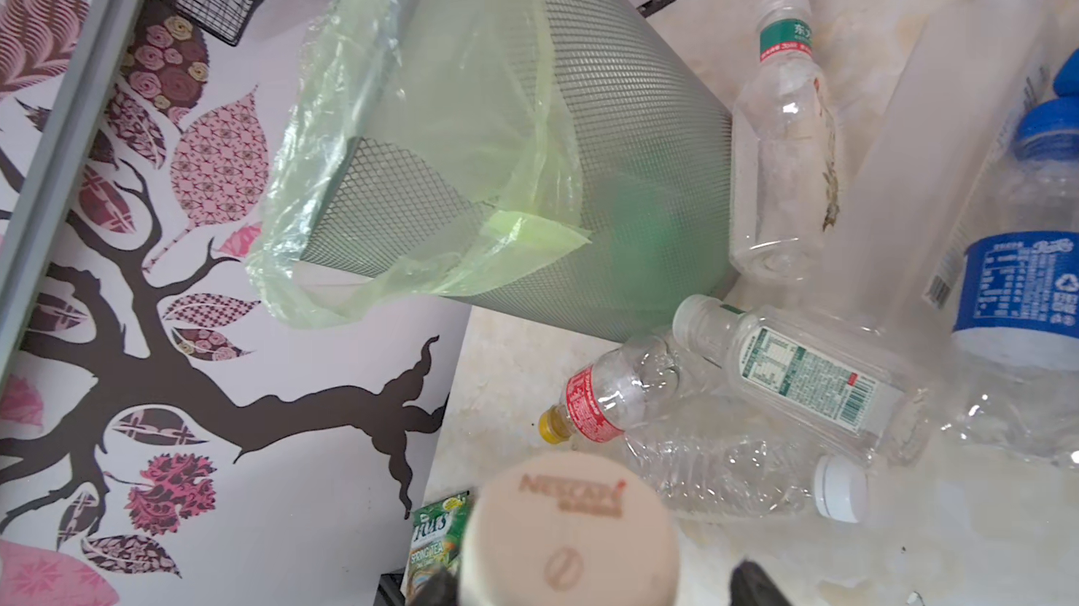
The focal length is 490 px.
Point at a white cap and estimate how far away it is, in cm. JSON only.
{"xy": [840, 478], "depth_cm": 26.3}
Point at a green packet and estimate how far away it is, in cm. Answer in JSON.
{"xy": [437, 536], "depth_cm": 56.8}
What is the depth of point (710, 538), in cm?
34.5
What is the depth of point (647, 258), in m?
0.33
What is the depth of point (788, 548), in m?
0.30
